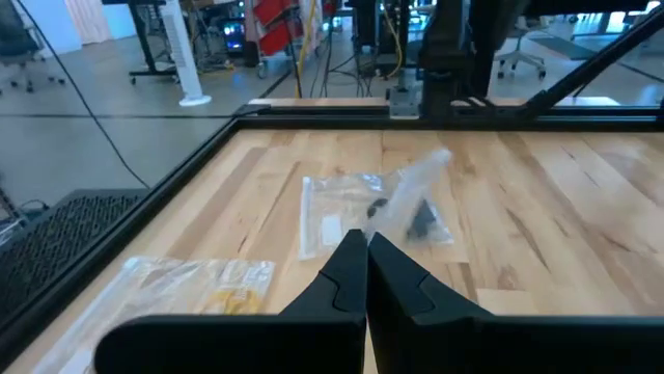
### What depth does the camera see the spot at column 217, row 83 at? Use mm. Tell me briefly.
The spot at column 217, row 83 appears at a camera distance of 3726 millimeters.

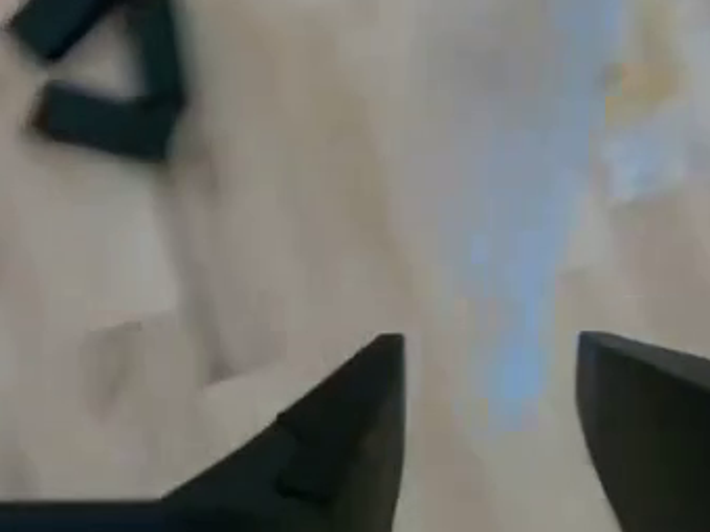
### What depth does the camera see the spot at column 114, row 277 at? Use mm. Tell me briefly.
The spot at column 114, row 277 appears at a camera distance of 260 millimeters.

